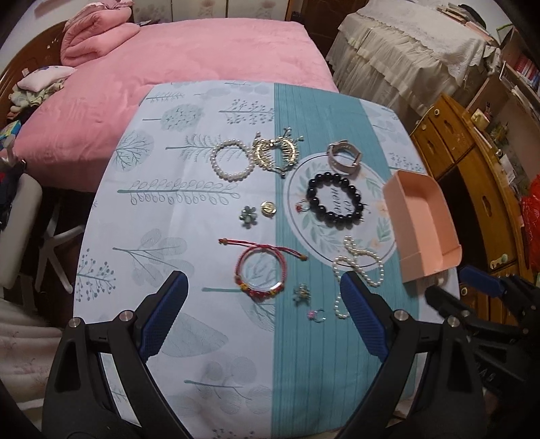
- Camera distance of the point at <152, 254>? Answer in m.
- About 0.23 m
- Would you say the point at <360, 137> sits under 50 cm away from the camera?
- Yes
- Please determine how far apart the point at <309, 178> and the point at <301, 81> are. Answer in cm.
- About 58 cm
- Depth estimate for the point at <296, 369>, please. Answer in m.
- About 0.19 m
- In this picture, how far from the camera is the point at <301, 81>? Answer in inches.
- About 27 in
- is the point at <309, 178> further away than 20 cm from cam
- Yes
